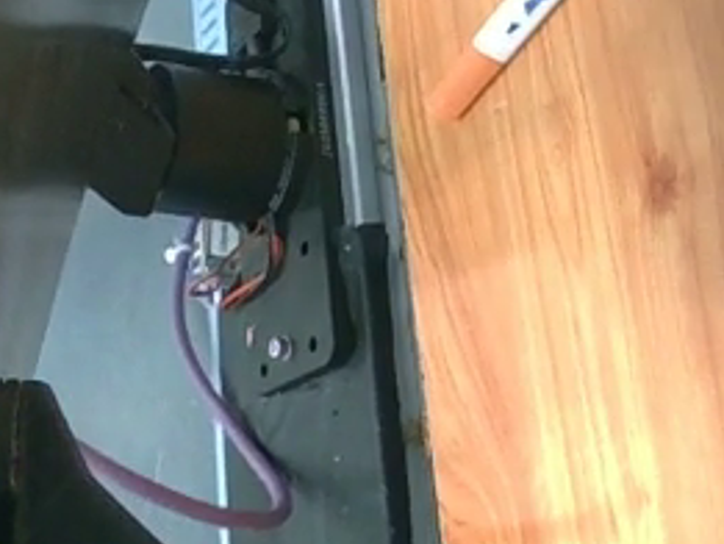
1. What's the z-distance of pixel (x=245, y=276) from the camera? No need to be exact. Use a full sentence.
Pixel (x=245, y=276) appears at a camera distance of 532 mm.
2. What's the z-distance of pixel (x=509, y=306) from the camera? No need to be exact. Use a full sentence.
Pixel (x=509, y=306) appears at a camera distance of 400 mm.
3. What's the z-distance of pixel (x=719, y=112) from the camera? No need to be exact. Use a full sentence.
Pixel (x=719, y=112) appears at a camera distance of 337 mm.
